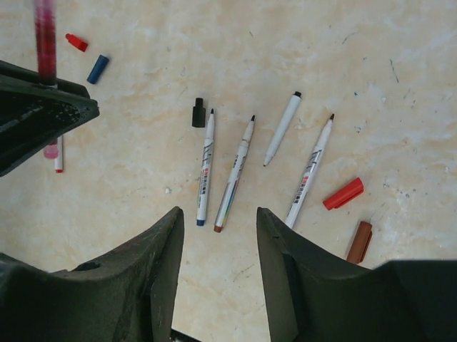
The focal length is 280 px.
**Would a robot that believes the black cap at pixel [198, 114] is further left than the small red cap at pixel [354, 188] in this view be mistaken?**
no

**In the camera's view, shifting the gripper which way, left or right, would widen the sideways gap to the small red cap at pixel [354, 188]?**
left

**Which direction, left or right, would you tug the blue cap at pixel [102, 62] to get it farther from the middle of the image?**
left

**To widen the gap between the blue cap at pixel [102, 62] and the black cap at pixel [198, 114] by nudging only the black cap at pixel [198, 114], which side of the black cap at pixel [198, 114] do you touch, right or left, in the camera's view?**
left

